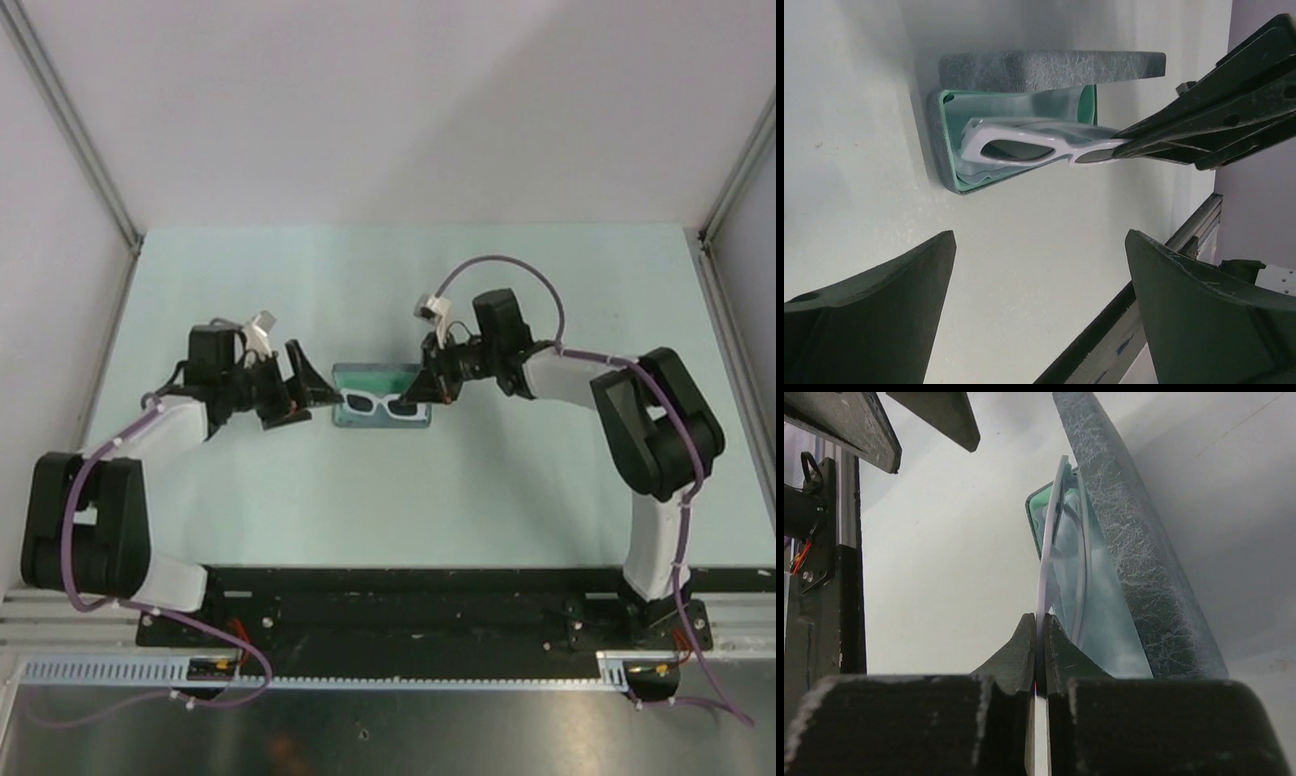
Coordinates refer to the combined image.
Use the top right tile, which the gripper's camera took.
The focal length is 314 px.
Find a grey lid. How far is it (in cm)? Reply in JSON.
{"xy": [1048, 67], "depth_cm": 14.4}
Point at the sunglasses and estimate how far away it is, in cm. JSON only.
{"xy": [1025, 144], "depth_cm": 20.7}
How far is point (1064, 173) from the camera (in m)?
0.303
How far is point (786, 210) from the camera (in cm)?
15.0
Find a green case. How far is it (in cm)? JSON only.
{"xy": [948, 156], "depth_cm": 19.2}
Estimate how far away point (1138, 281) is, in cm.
13.2
